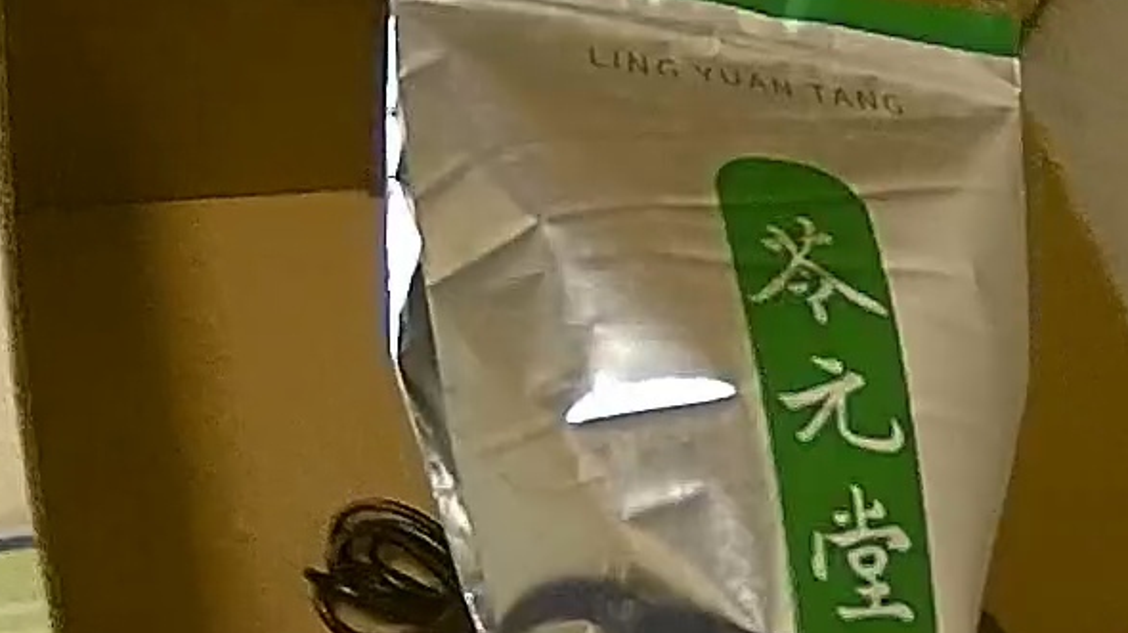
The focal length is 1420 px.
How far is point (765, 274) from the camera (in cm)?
14.1
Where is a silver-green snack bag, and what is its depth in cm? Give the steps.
Position in the image: (708, 295)
Edge pixels: (430, 480), (1007, 473)
Size in pixels = √((1007 − 430)² + (480 − 473)²) = 577 px
Actual size ≈ 5.7 cm
Distance = focal length × actual size ÷ size in pixels = 1420 × 5.7 ÷ 577 = 14.0 cm
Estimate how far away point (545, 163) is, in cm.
14.4
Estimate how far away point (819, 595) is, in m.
0.12
